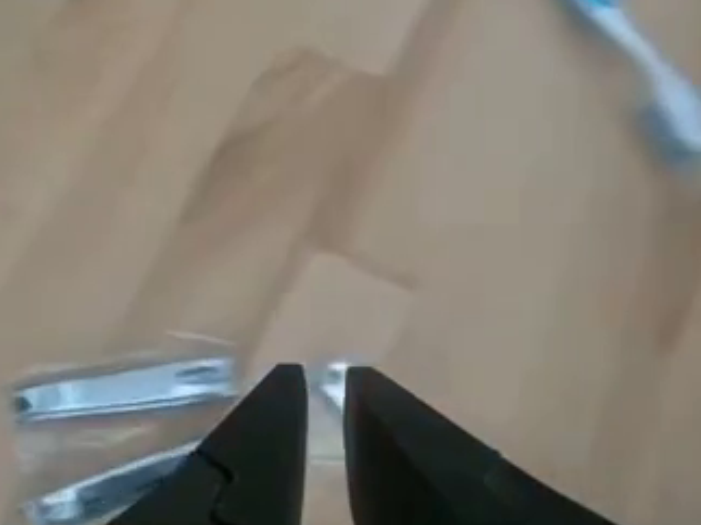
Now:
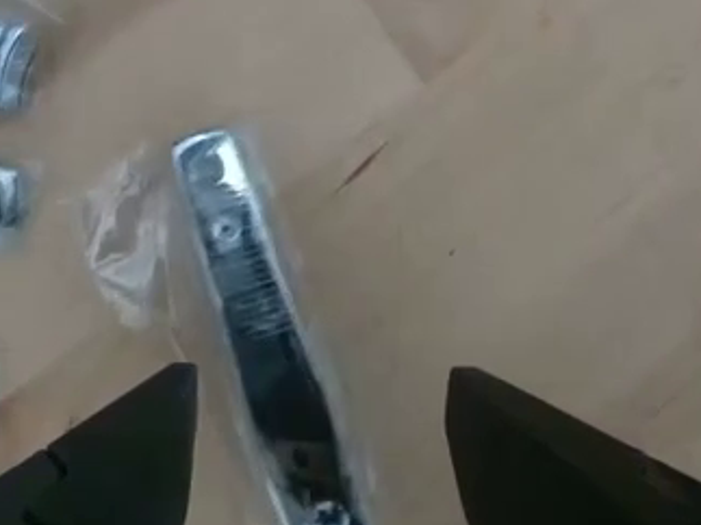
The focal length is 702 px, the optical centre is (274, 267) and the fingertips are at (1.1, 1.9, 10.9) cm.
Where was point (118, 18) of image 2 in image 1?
[259, 334]
